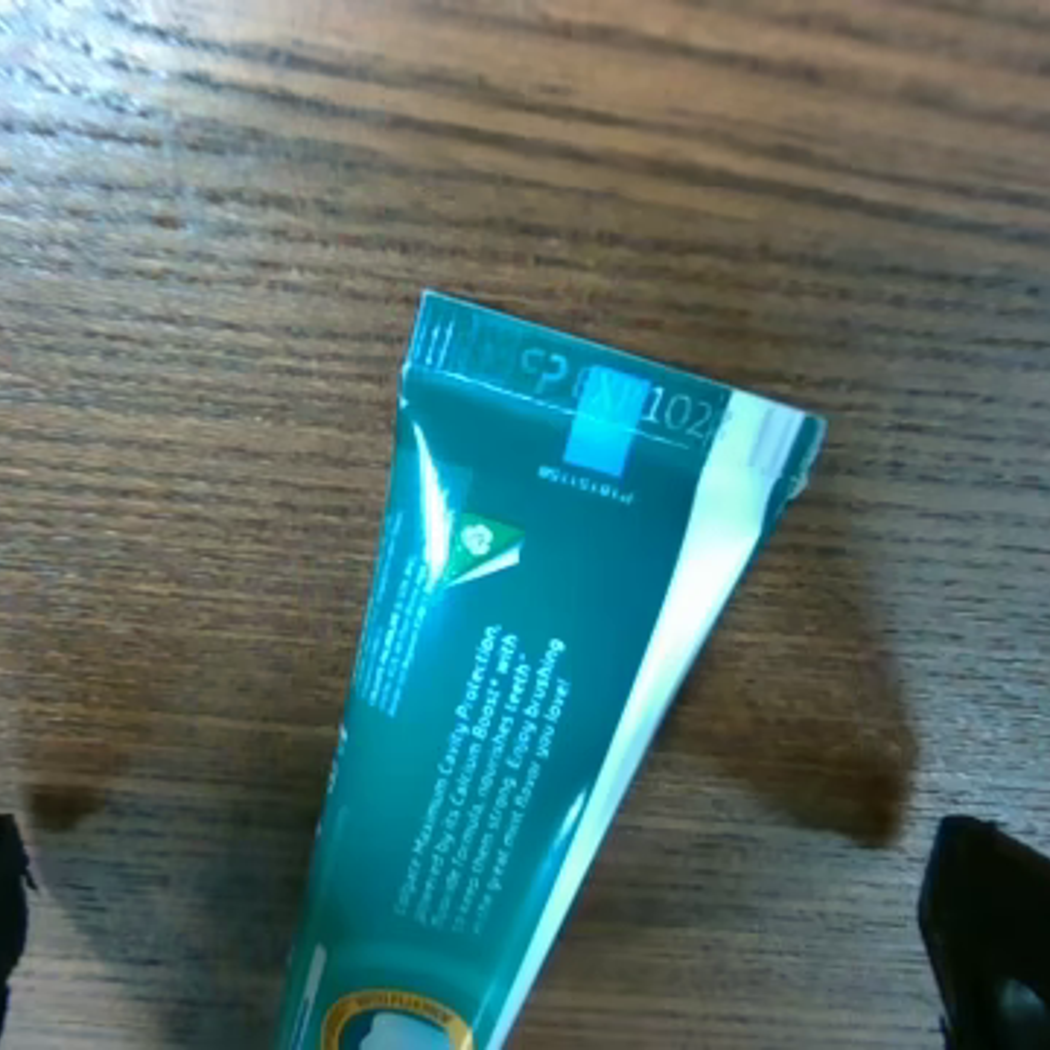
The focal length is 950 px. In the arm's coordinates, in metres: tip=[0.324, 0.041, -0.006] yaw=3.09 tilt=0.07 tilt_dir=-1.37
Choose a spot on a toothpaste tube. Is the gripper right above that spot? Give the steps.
Toothpaste tube: pixel (520, 730)
Spot straight below the gripper: (470, 862)
Gap right in the picture ~ 0.005 m
Gap up in the picture ~ 0.022 m
Picture right, in the arm's axes = (cos(yaw), sin(yaw)) = (cos(3.09), sin(3.09)) = (-0.999, 0.052)
Picture up, in the arm's axes = (-sin(yaw), cos(yaw)) = (-0.052, -0.999)
Move = gap right * picture right + gap up * picture up = 0.005 * (-0.999, 0.052) + 0.022 * (-0.052, -0.999) = (-0.006, -0.022) m
Target = tip + move = (0.324, 0.041) + (-0.006, -0.022) = (0.318, 0.019) m
Distance to move = sqrt((-0.006)**2 + (-0.022)**2) = 0.023 m
Lined up (within 0.02 m)? 0.023 >= 0.02, so no
